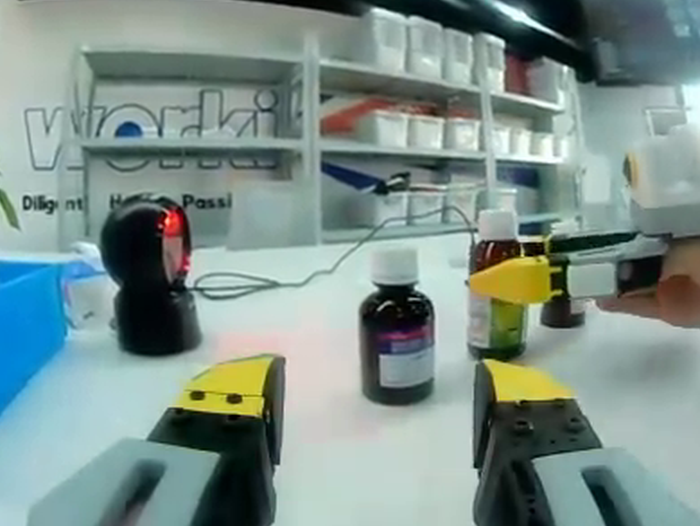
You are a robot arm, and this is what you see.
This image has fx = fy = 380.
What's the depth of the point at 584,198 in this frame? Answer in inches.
129.1 inches.

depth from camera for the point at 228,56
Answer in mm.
2012 millimeters.

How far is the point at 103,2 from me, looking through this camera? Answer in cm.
190.6 centimeters.

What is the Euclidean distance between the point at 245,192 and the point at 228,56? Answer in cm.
93.6 centimeters.

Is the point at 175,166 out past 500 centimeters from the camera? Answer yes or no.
No.

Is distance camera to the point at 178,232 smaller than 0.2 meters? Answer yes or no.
No.

